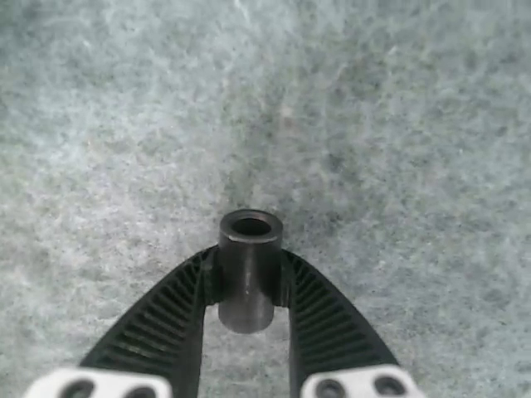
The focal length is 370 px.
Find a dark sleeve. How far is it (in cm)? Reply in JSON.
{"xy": [250, 249], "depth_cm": 10.6}
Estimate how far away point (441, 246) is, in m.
0.135
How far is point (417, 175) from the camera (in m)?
0.127
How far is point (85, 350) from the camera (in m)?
0.150
